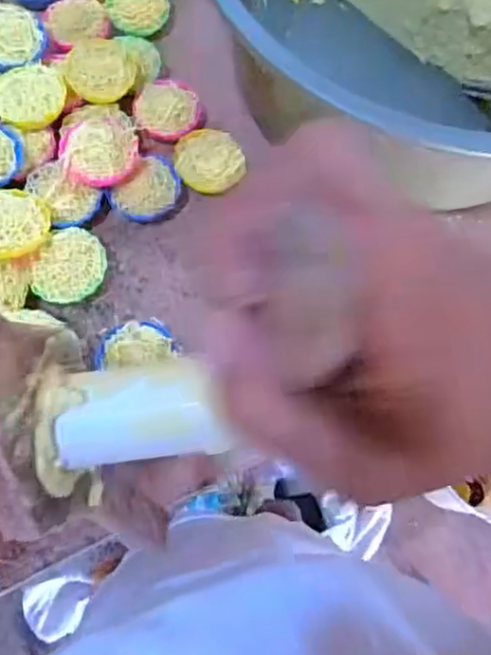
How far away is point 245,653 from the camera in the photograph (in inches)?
12.13

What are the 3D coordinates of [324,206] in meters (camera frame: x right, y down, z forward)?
(0.069, -0.111, 0.535)

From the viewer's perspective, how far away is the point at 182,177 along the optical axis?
0.52 metres

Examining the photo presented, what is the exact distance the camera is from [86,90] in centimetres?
50.5

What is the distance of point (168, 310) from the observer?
0.52 meters

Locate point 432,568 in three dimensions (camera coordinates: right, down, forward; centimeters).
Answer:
(36.2, 44.0, 133.6)

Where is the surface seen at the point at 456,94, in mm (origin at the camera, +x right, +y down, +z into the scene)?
(214, -239, 599)

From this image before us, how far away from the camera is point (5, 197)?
0.49 metres

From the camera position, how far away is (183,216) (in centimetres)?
52.0

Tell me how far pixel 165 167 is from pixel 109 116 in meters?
0.07

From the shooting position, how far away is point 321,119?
490 millimetres

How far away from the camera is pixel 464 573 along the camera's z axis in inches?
52.40

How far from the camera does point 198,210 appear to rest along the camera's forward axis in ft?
1.72
